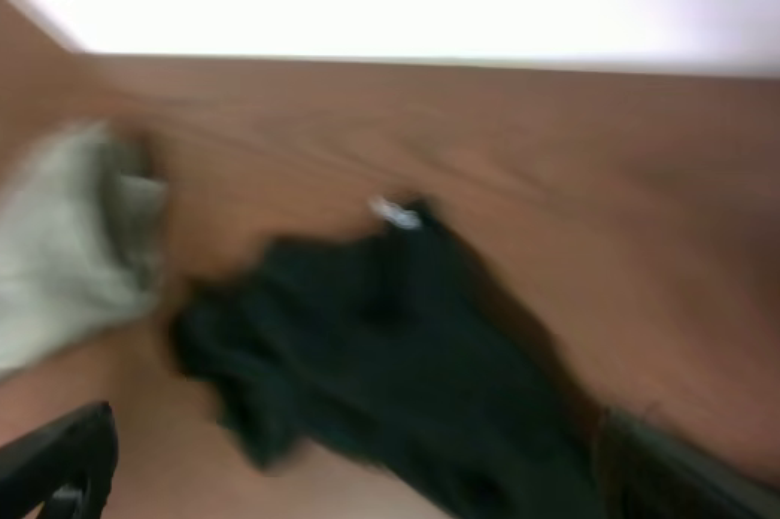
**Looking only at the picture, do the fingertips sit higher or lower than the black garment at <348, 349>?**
lower

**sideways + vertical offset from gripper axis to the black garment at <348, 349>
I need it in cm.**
left 0.8 centimetres, down 15.9 centimetres

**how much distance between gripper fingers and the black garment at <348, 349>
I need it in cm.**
31.0 centimetres

